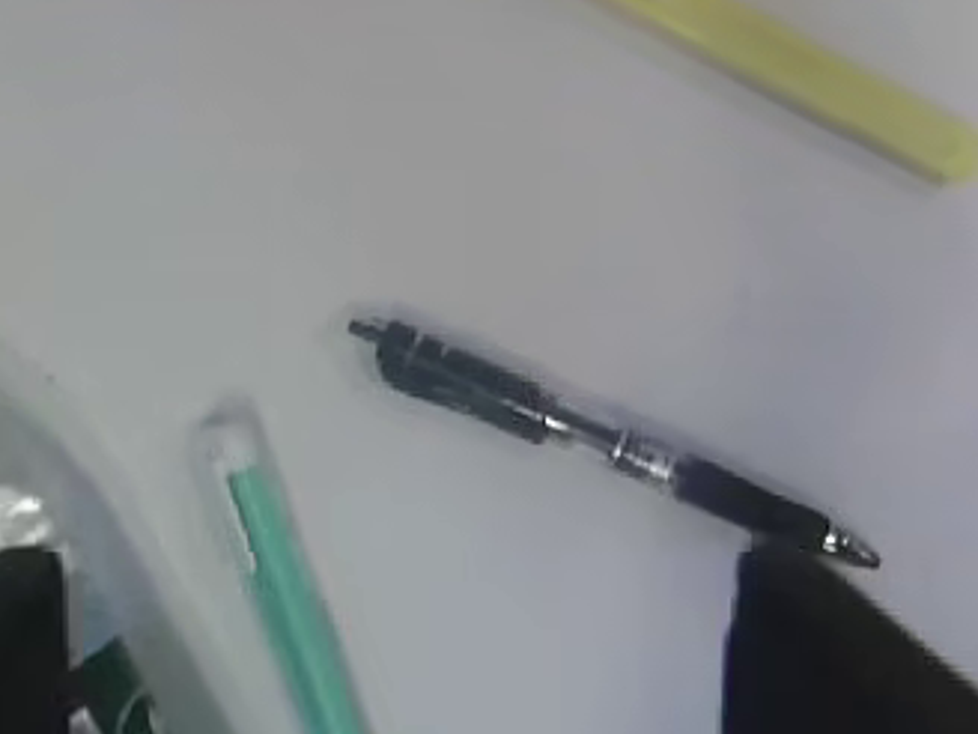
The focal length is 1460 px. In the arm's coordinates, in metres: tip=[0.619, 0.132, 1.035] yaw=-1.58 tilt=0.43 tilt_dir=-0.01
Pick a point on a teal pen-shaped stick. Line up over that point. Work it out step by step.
Teal pen-shaped stick: pixel (245, 484)
Going straight down, the gripper lands at: (380, 454)
Gap right in the image ≈ -0.033 m
Gap up in the image ≈ -0.007 m
Image right, in the arm's axes = (cos(yaw), sin(yaw)) = (cos(-1.58), sin(-1.58)) = (-0.009, -1.000)
Image up, in the arm's axes = (-sin(yaw), cos(yaw)) = (1.000, -0.009)
Move = gap right × image right + gap up × image up = -0.033 × (-0.009, -1.000) + (-0.007) × (1.000, -0.009) = (-0.007, 0.033) m
Target = tip + move = (0.619, 0.132) + (-0.007, 0.033) = (0.612, 0.165) m
Distance to move = √((-0.007)² + 0.033²) = 0.034 m
Lined up to begin with (within 0.02 m)? 0.034 ≥ 0.02, so no
